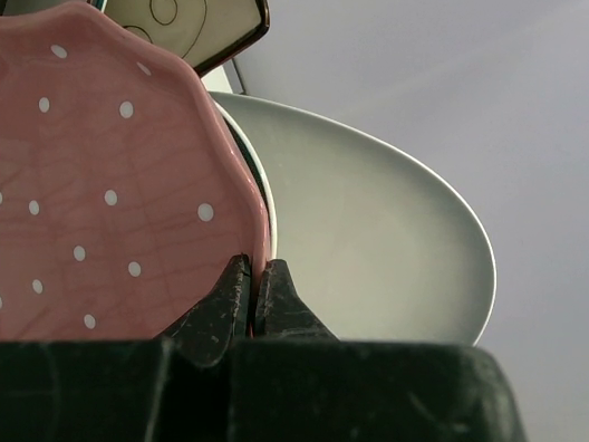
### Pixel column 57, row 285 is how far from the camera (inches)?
7.3 in

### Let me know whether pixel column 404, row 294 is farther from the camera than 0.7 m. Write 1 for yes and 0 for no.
0

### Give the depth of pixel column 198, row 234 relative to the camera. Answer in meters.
0.159 m

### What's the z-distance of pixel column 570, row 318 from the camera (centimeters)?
57.7 cm

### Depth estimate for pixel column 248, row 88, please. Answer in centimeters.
69.3 cm

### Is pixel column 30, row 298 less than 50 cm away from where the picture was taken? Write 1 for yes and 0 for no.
1

